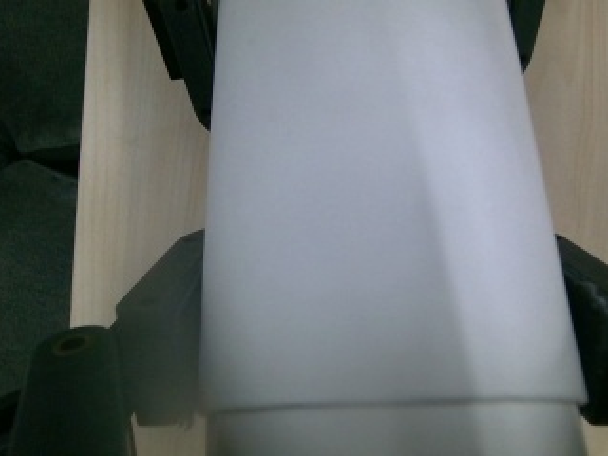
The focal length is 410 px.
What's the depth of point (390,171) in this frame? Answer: 6.6 centimetres
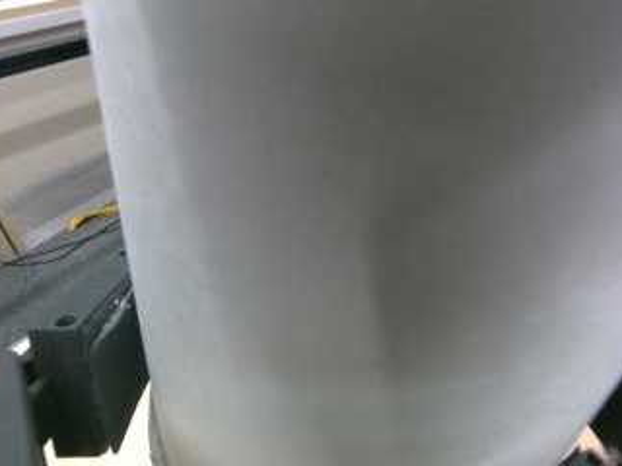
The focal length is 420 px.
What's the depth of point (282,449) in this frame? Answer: 6.2 centimetres
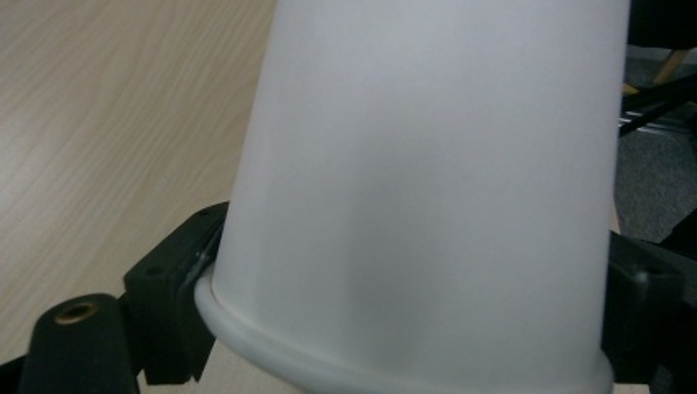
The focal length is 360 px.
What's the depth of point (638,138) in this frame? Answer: 107.8 centimetres
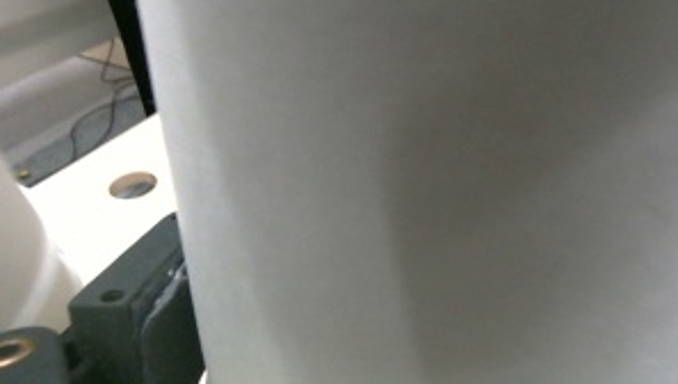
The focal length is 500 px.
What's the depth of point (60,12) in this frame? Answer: 168.1 centimetres
